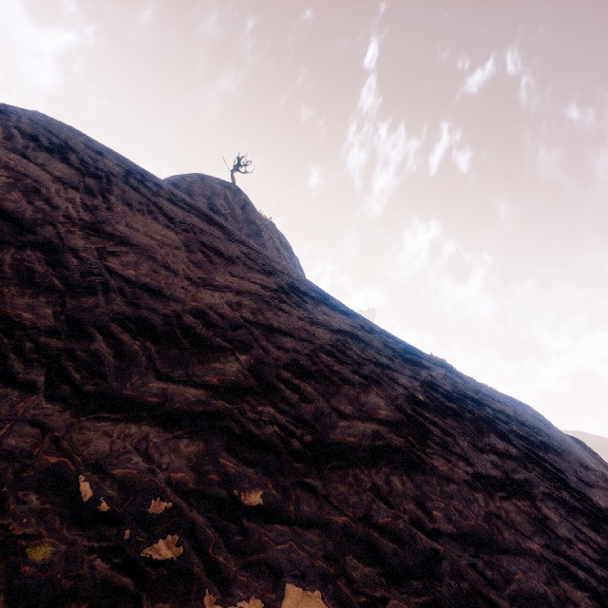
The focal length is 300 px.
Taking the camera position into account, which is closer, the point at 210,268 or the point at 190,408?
the point at 190,408

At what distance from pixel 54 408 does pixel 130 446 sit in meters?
0.98

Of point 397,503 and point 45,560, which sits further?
point 397,503

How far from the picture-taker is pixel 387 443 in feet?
16.8

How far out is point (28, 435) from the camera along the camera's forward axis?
2977mm

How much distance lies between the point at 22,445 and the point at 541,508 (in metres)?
7.36

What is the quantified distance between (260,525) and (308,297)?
23.9ft

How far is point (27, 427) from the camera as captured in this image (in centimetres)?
306

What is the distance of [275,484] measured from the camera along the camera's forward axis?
3646mm

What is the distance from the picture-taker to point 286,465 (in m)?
3.98

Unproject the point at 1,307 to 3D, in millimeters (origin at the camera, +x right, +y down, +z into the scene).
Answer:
(-4343, 48, 4363)

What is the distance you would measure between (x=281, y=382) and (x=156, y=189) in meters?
9.81

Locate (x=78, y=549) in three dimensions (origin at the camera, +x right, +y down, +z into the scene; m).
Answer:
(-1.68, 1.83, 2.27)

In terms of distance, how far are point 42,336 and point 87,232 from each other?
3721 millimetres

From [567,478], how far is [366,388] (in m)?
4.79

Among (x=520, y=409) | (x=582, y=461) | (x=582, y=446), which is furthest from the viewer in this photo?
(x=582, y=446)

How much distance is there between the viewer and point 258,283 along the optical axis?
899cm

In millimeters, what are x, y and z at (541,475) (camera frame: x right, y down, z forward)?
(4841, 3488, 6184)

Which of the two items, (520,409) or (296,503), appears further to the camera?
(520,409)

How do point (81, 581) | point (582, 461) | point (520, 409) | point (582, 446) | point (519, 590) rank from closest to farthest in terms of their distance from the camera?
point (81, 581)
point (519, 590)
point (582, 461)
point (520, 409)
point (582, 446)

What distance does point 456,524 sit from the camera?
4055mm

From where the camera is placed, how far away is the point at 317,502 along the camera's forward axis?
3.64m

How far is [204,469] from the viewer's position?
11.3ft
